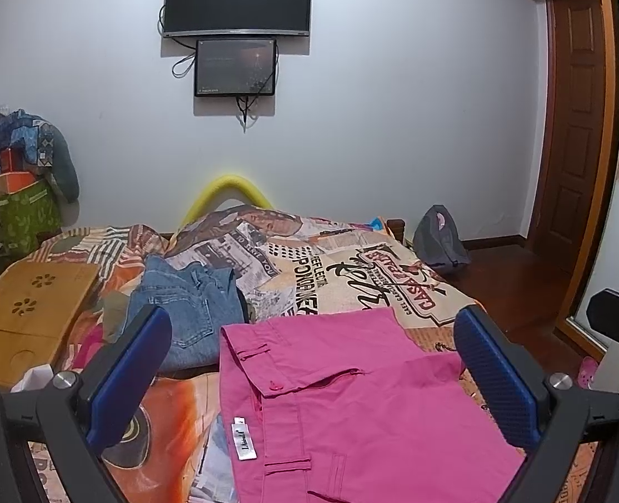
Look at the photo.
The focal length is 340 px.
[request] How far from the camera would you say the surface at [382, 228] is, in feet? Leave out the unit.
[reply] 4.1
[request] From this vantage point, how far off is the surface at [49, 157], in feet? Leave out the unit.
[reply] 4.2
[request] Could you figure out which of the surface at [385, 108] and the surface at [277, 20] is farther away?
[reply] surface at [385, 108]
[request] Which of these two is further from the camera: the surface at [494, 242], the surface at [328, 163]?
[reply] surface at [494, 242]
[request] What depth would a depth sensor at the camera report for the surface at [371, 120], in feet? Leave out the unit.
[reply] 5.7
[request] dist the surface at [277, 20] to the surface at [371, 120], in feet? Leave out the unit.
[reply] 2.4
